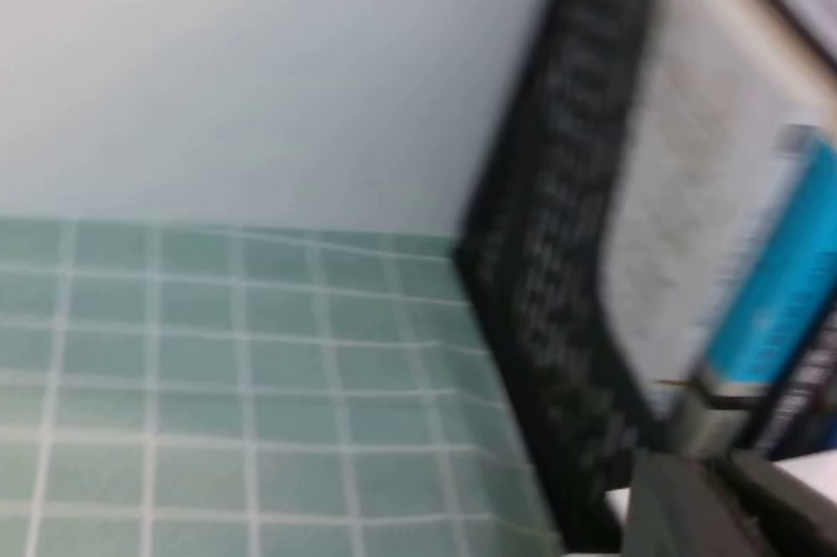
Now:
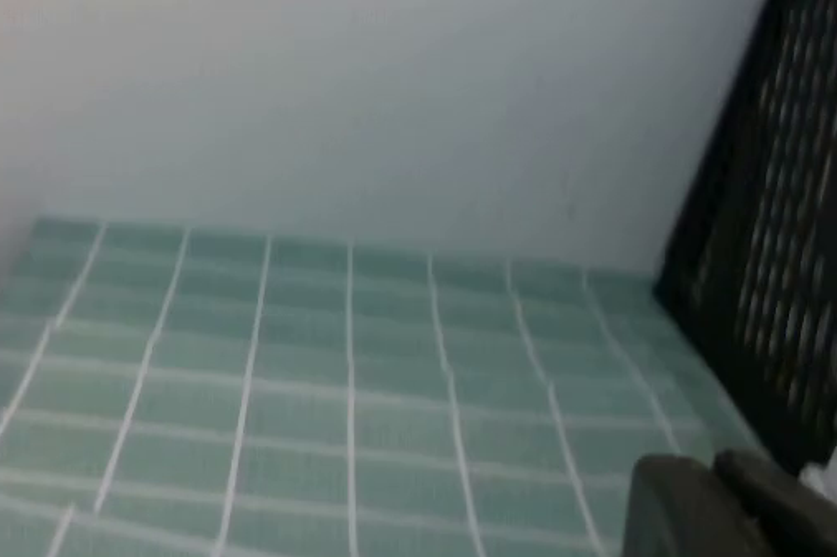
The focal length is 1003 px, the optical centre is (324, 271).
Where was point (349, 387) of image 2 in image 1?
[148, 428]
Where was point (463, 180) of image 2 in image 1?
[270, 166]
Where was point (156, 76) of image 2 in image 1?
out of view
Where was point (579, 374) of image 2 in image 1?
[371, 382]
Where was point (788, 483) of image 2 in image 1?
on the gripper
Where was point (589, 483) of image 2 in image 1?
[370, 525]
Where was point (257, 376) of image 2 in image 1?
[56, 423]
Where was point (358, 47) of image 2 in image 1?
[152, 48]
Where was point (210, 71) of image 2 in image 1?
out of view
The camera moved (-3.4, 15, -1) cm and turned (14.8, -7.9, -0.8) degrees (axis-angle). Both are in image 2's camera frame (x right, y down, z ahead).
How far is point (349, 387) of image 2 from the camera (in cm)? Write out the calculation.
Match in image 1: (148, 428)
Lens distortion: small
Corrected for the turn = (148, 428) rotated by (-14.8, 7.9, 0.8) degrees = (277, 705)
Parallax in y = 705 - 387 = 318 px
Pixels from centre = 705 - 271 = 434 px
Depth = (focal length * move down - pixels from centre * move ahead) / parallax = (1003 * 15 - 434 * (-1)) / 318 = (15045 - (-434)) / 318 = 15479 / 318 = 48.7 cm
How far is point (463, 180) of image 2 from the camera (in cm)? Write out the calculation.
Match in image 1: (270, 166)
Lens distortion: small
Corrected for the turn = (270, 166) rotated by (-14.8, 7.9, 0.8) degrees = (409, 427)
Parallax in y = 427 - 180 = 247 px
Pixels from centre = 427 - 271 = 156 px
Depth = (focal length * move down - pixels from centre * move ahead) / parallax = (1003 * 15 - 156 * (-1)) / 247 = (15045 - (-156)) / 247 = 15201 / 247 = 61.5 cm
